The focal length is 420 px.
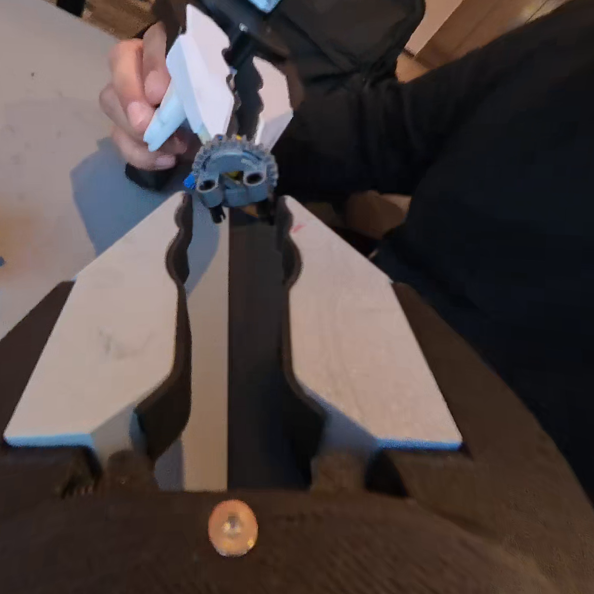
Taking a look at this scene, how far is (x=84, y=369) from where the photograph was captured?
0.072 meters

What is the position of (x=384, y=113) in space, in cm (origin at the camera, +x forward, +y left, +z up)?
(39.1, -8.1, 17.9)

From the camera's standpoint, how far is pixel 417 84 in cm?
37.5

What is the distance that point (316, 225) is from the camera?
0.115m

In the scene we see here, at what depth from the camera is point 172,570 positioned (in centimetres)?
5.0

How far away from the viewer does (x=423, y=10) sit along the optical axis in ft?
2.618

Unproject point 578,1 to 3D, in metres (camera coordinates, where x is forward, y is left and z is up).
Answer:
(0.301, -0.198, 0.214)

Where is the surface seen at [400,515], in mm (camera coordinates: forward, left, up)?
(58, -12, -26)

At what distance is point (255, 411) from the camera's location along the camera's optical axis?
239mm

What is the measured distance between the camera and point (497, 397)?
0.258 feet

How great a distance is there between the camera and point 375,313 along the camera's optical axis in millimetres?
91

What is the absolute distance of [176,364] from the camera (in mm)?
75
